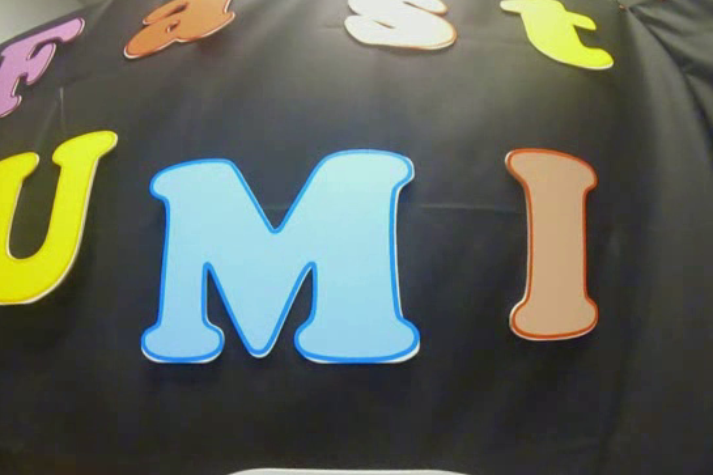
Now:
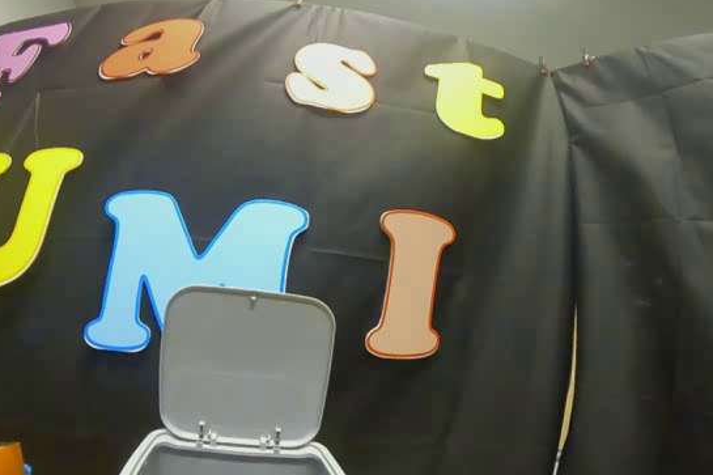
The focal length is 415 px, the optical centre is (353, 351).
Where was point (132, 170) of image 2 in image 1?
[179, 142]
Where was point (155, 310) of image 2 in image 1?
[226, 305]
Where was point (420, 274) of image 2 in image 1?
[565, 226]
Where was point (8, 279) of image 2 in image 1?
[48, 288]
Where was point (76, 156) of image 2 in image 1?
[109, 138]
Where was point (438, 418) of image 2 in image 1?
[605, 414]
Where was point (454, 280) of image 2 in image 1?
[605, 234]
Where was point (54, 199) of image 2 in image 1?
[89, 188]
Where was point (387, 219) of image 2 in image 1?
[513, 160]
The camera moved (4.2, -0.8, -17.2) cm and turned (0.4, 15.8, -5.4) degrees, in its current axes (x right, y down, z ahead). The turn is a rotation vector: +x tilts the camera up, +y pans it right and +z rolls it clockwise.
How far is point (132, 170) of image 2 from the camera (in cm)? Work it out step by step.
In image 1: (179, 142)
Lens distortion: too large to triangulate
Estimated depth ≈ 57.2 cm
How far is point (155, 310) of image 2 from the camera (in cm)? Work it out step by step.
In image 1: (226, 305)
Lens distortion: too large to triangulate
Estimated depth ≈ 59.9 cm
